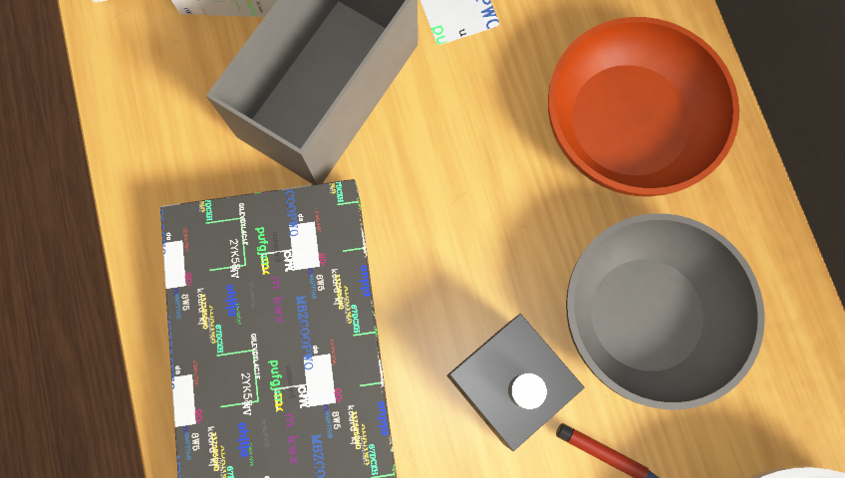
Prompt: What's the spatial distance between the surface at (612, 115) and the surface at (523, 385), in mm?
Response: 230 millimetres

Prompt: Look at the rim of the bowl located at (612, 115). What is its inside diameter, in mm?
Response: 129 millimetres

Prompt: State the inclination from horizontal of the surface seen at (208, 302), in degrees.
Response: 0°

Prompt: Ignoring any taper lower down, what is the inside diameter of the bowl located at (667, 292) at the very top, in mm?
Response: 123 millimetres

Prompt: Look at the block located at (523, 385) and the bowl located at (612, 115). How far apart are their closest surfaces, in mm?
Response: 113 millimetres

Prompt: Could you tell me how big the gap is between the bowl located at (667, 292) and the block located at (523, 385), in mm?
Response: 13 millimetres

